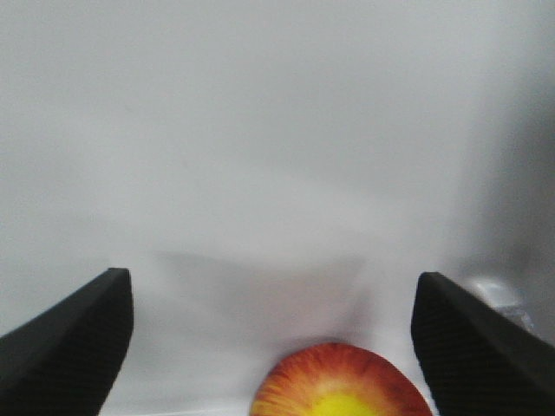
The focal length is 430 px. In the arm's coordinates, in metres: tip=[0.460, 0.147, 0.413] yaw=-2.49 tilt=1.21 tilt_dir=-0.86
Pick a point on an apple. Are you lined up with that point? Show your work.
Apple: pixel (330, 379)
Where the gripper would land if lowered straight down: (297, 410)
Offset right in the picture ≈ 0.014 m
Offset up in the picture ≈ 0.010 m
Picture right, in the arm's axes = (cos(yaw), sin(yaw)) = (cos(-2.49), sin(-2.49)) = (-0.795, -0.606)
Picture up, in the arm's axes = (-sin(yaw), cos(yaw)) = (0.606, -0.795)
Move = offset right × picture right + offset up × picture up = 0.014 × (-0.795, -0.606) + 0.010 × (0.606, -0.795) = (-0.005, -0.016) m
Target = tip + move = (0.460, 0.147) + (-0.005, -0.016) = (0.455, 0.131) m
Length of the move = √((-0.005)² + (-0.016)²) = 0.017 m
Lined up (within 0.02 m)? 0.017 < 0.02, so yes
